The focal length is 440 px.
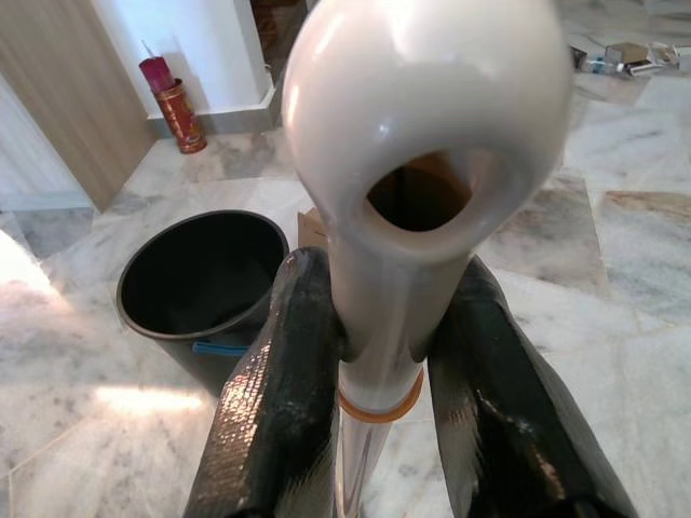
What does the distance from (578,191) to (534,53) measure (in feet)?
4.020

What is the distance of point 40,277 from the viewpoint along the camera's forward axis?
3.872 feet

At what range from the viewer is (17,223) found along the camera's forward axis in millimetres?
1366

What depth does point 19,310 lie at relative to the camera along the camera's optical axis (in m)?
1.105

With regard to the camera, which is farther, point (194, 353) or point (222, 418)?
point (194, 353)

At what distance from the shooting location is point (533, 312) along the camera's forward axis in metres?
0.899

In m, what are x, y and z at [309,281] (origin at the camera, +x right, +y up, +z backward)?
(-0.007, -0.004, -0.081)

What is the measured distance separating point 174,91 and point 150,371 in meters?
0.901

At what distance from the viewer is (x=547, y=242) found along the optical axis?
3.355ft

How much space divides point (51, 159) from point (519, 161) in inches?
57.01

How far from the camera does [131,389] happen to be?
908 mm

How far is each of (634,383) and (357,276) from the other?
2.984 feet

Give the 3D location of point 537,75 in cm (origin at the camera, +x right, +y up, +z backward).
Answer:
(2.7, 2.6, -6.1)

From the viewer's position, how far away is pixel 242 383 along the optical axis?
6.3 cm

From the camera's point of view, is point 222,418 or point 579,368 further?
point 579,368

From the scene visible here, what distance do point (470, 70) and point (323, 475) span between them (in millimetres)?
60

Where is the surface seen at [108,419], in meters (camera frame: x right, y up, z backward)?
(-0.478, -0.324, -0.869)

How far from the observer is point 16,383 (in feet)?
3.120

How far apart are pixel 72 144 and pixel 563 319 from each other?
1.347m

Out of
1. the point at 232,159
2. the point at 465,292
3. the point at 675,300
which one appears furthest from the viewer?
the point at 232,159

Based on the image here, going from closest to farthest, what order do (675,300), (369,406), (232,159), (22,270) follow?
(369,406)
(675,300)
(22,270)
(232,159)

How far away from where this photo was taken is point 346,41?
0.062 meters

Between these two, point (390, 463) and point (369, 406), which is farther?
point (390, 463)
